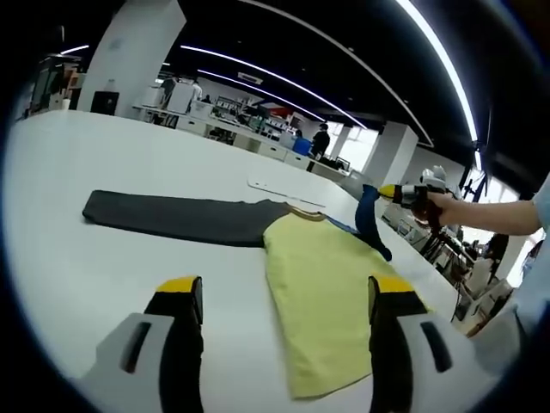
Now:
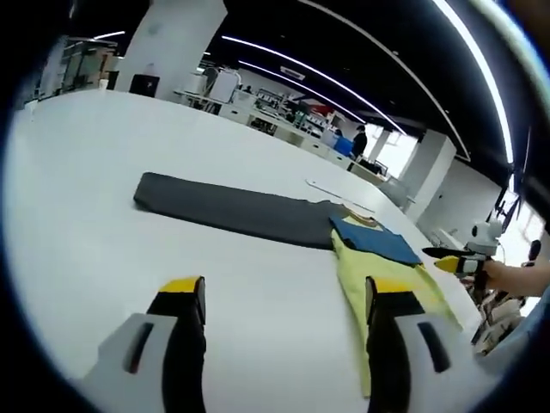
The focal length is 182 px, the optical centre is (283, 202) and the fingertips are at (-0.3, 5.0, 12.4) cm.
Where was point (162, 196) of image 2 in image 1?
[109, 210]
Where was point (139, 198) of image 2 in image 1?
[87, 213]
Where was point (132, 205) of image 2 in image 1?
[81, 219]
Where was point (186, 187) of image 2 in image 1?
[132, 200]
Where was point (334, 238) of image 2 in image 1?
[265, 235]
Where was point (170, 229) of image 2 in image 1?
[116, 240]
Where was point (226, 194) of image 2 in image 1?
[167, 203]
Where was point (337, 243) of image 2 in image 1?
[267, 239]
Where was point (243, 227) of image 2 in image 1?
[182, 233]
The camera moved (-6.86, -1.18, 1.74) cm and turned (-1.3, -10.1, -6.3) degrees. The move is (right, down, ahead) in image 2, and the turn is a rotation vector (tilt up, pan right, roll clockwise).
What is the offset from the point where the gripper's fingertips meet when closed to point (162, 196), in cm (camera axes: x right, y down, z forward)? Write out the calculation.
Match in image 1: (109, 210)
Lens distortion: too large to triangulate
Depth by eye ~ 21.3 cm
Right of the camera ~ -16.9 cm
Down from the camera ~ -0.8 cm
Offset = (right, down, depth) - fingertips = (-16.9, -0.8, 21.3) - (-0.3, 5.0, 12.4) = (-16.6, -5.8, 8.9) cm
Is that point where the fingertips would close? no
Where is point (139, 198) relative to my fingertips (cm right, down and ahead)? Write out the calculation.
Match in image 1: (87, 213)
Lens distortion: too large to triangulate
Depth by eye ~ 18.3 cm
Right of the camera ~ -19.1 cm
Down from the camera ~ -0.5 cm
Offset = (right, down, depth) - fingertips = (-19.1, -0.5, 18.3) - (-0.3, 5.0, 12.4) = (-18.8, -5.5, 5.9) cm
Is that point where the fingertips would close? no
